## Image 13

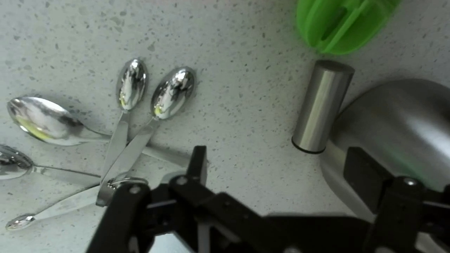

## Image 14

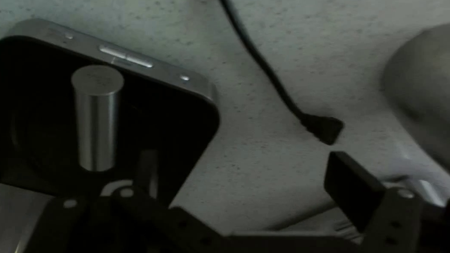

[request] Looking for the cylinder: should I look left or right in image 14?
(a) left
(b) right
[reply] a
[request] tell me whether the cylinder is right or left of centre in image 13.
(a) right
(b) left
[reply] a
